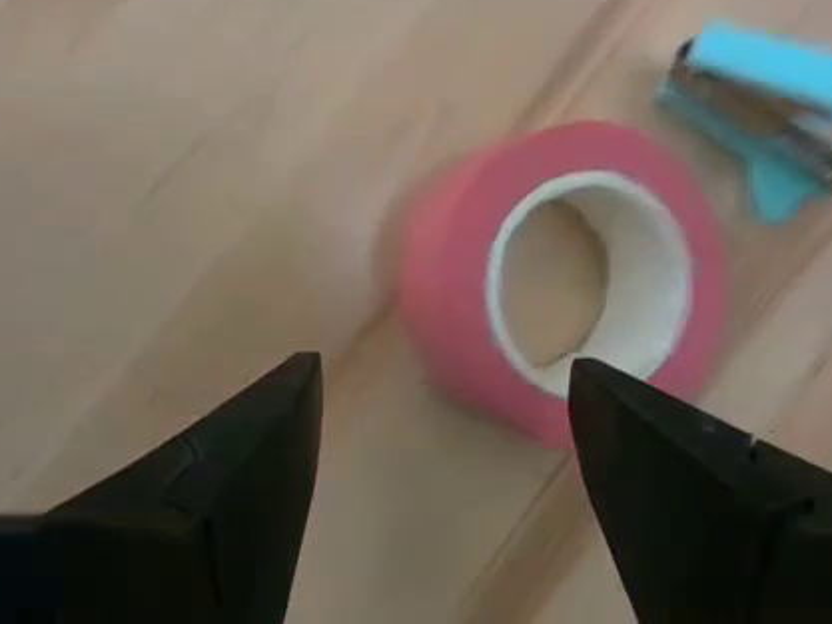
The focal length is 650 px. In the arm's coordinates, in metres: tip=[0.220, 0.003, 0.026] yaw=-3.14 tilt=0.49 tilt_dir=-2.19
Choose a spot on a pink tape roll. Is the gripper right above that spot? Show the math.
Pink tape roll: pixel (563, 286)
Where the gripper would land: (368, 356)
Offset right in the image ≈ 0.053 m
Offset up in the image ≈ 0.018 m
Image right, in the arm's axes = (cos(yaw), sin(yaw)) = (cos(-3.14), sin(-3.14)) = (-1.000, -0.002)
Image up, in the arm's axes = (-sin(yaw), cos(yaw)) = (0.002, -1.000)
Move = offset right × image right + offset up × image up = 0.053 × (-1.000, -0.002) + 0.018 × (0.002, -1.000) = (-0.053, -0.018) m
New position = tip + move = (0.220, 0.003) + (-0.053, -0.018) = (0.167, -0.015) m
Length of the move = √((-0.053)² + (-0.018)²) = 0.056 m
Lined up (within 0.02 m)? 0.056 ≥ 0.02, so no
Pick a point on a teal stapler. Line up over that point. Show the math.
Teal stapler: pixel (823, 96)
Where the gripper would land: (368, 356)
Offset right in the image ≈ 0.085 m
Offset up in the image ≈ 0.058 m
Image right, in the arm's axes = (cos(yaw), sin(yaw)) = (cos(-3.14), sin(-3.14)) = (-1.000, -0.002)
Image up, in the arm's axes = (-sin(yaw), cos(yaw)) = (0.002, -1.000)
Move = offset right × image right + offset up × image up = 0.085 × (-1.000, -0.002) + 0.058 × (0.002, -1.000) = (-0.085, -0.058) m
New position = tip + move = (0.220, 0.003) + (-0.085, -0.058) = (0.135, -0.055) m
Length of the move = √((-0.085)² + (-0.058)²) = 0.103 m
Lined up before the move (within 0.02 m)? 0.103 ≥ 0.02, so no
